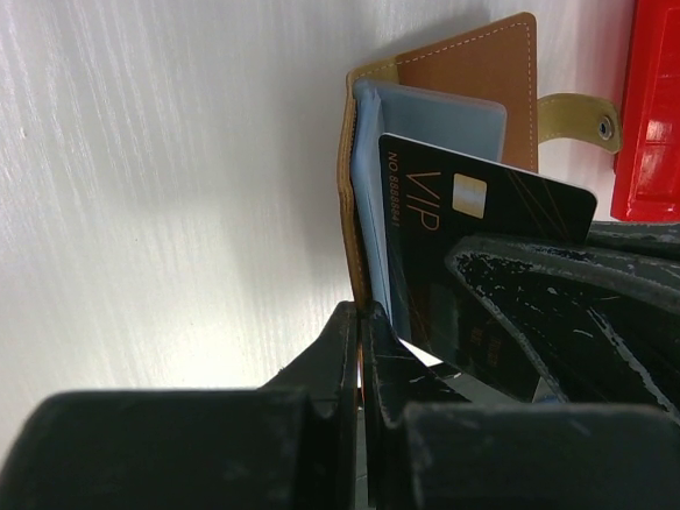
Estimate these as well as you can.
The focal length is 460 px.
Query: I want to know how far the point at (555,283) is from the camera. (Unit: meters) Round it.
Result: Around 0.10 meters.
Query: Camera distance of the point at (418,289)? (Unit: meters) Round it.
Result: Estimated at 0.14 meters.
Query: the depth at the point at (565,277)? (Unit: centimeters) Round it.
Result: Roughly 10 centimeters.
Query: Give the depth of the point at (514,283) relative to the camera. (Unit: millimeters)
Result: Close to 105 millimeters.
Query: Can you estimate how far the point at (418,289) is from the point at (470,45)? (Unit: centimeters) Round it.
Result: Best guess: 10 centimeters.
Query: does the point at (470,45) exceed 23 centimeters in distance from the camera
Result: No
